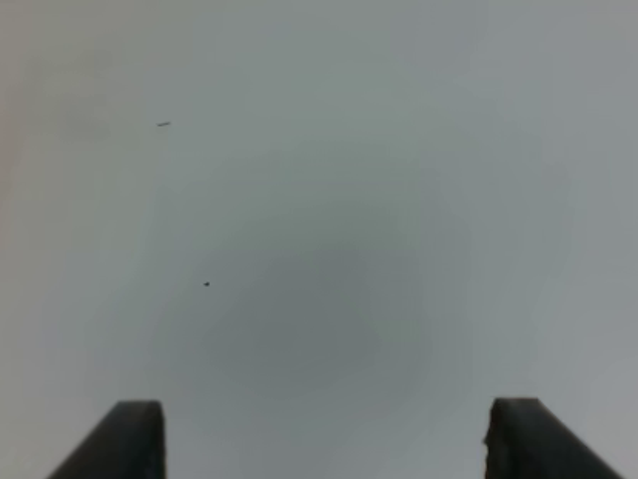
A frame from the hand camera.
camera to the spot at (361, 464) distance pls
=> Approximately 0.396 m.
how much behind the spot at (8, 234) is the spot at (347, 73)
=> Approximately 0.080 m.
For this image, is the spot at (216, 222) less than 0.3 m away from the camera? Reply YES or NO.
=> NO.
